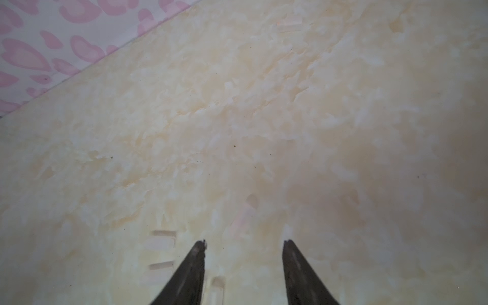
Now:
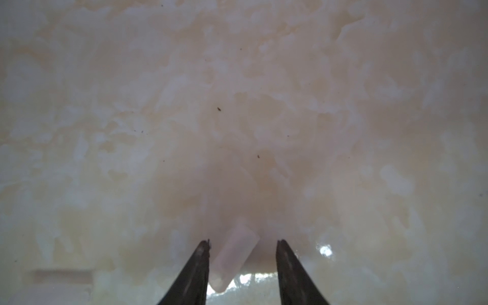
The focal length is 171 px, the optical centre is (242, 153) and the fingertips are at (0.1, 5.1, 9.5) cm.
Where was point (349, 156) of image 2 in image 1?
[308, 161]
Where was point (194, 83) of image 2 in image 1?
[223, 136]
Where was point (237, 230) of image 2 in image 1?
[244, 207]
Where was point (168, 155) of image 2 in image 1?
[211, 171]
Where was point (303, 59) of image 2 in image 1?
[275, 115]
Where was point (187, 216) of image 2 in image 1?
[220, 201]
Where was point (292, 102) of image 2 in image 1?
[271, 136]
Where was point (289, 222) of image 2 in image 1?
[274, 202]
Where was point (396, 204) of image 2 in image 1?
[347, 188]
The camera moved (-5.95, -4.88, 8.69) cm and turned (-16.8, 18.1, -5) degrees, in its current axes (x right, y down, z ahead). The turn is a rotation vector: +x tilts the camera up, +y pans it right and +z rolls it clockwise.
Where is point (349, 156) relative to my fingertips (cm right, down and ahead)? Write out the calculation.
In image 1: (308, 161)
Lens distortion: small
Without the rotation = (308, 161) rotated by (16.8, -18.1, 5) degrees = (253, 114)
Disparity in x = 253 − 349 = -96 px
Pixels from centre = 253 − 242 = 11 px
Depth = (focal length × move right − pixels from centre × move ahead) ÷ disparity = (171 × (-5.95) − 11 × 8.69) ÷ (-96) = (-1017.45 − 95.59) ÷ (-96) = -1113.04 ÷ (-96) = 11.6 cm
Right of the camera = (x − centre x) × depth ÷ focal length = (349 − 242) × 11.6 ÷ 171 = 7.3 cm
Down from the camera = (y − centre y) × depth ÷ focal length = (156 − 153) × 11.6 ÷ 171 = 0.2 cm
From the fingertips = (right, down, depth) − fingertips = (7.3, 0.2, 11.6) − (0.1, 5.1, 9.5) = (7.2, -4.9, 2.1) cm
Between the fingers? no
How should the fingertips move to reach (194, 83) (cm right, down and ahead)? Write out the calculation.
In image 1: (223, 136)
Lens distortion: small
Without the rotation = (223, 136) rotated by (16.8, -18.1, 5) degrees = (164, 73)
Disparity in x = 164 − 194 = -30 px
Pixels from centre = 164 − 242 = -78 px
Depth = (focal length × move right − pixels from centre × move ahead) ÷ disparity = (171 × (-5.95) − (-78) × 8.69) ÷ (-30) = (-1017.45 − (-677.82)) ÷ (-30) = -339.63 ÷ (-30) = 11.3 cm
Right of the camera ≈ -3.2 cm
Down from the camera ≈ -4.4 cm
From the fingertips = (right, down, depth) − fingertips = (-3.2, -4.4, 11.3) − (0.1, 5.1, 9.5) = (-3.3, -9.5, 1.8) cm
Between the fingers? no
